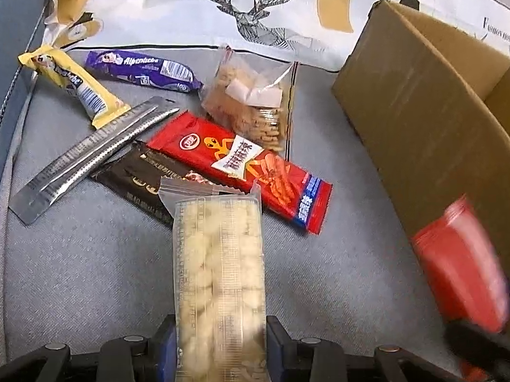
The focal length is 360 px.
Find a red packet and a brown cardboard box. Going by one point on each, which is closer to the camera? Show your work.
Red packet: at (222, 155), depth ≈ 27.8 cm
Brown cardboard box: at (447, 116), depth ≈ 22.9 cm
Comparison: 22.9 < 27.8
Closer: brown cardboard box
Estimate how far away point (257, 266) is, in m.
0.158
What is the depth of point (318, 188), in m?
0.290
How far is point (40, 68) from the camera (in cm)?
26.7
